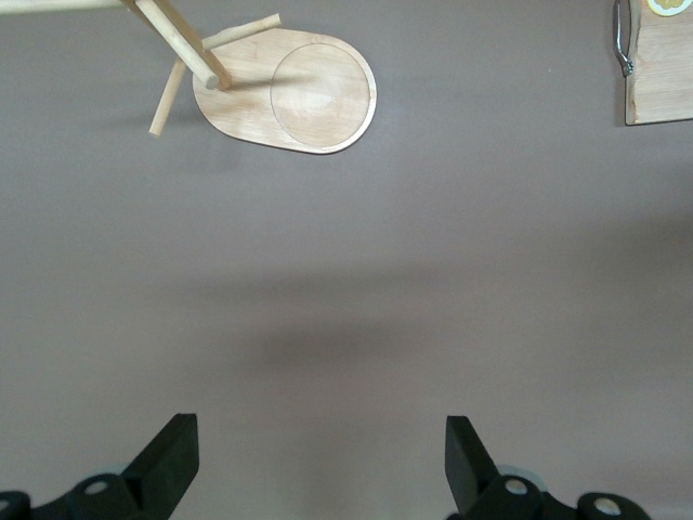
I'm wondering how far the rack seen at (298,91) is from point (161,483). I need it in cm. My estimate is 46.9 cm.
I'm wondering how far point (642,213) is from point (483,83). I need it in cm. My estimate is 28.1 cm.
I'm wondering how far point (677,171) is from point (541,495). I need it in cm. My estimate is 62.4 cm.
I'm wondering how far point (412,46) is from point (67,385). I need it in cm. My estimate is 63.0 cm.
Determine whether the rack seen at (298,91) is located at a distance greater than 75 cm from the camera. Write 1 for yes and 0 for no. 0
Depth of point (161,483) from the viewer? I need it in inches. I'd say 4.8 in.
